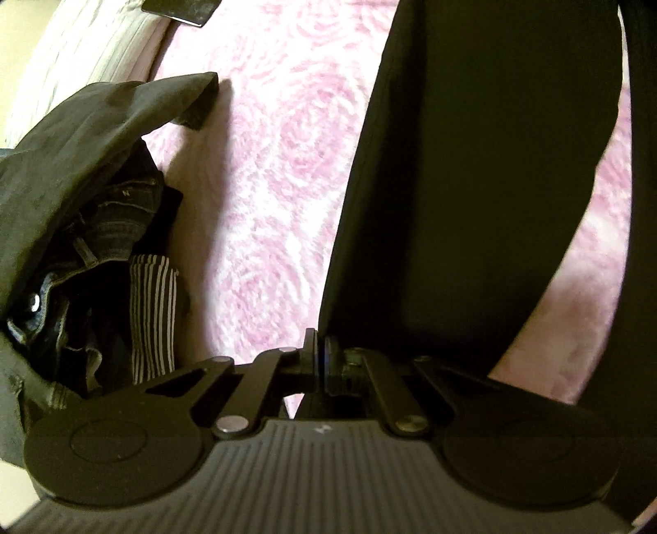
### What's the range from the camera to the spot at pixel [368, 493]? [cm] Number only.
4.2

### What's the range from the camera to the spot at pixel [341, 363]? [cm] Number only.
10.8

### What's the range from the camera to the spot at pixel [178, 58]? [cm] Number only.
35.5

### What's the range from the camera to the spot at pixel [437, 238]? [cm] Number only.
17.1

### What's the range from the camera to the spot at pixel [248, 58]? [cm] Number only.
27.7

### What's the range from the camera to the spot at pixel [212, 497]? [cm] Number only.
3.9

